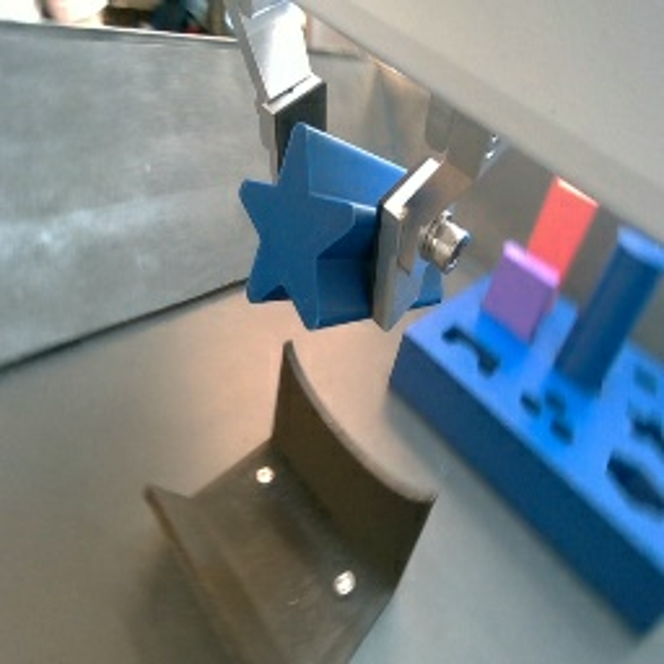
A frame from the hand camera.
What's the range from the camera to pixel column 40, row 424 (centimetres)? Depth: 28.0 centimetres.
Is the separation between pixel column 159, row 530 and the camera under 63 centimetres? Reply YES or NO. YES
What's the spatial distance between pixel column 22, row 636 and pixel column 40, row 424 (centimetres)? Just about 11.2 centimetres.
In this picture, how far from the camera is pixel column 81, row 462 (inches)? I'd say 10.6 inches.
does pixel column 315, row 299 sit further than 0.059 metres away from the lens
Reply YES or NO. YES
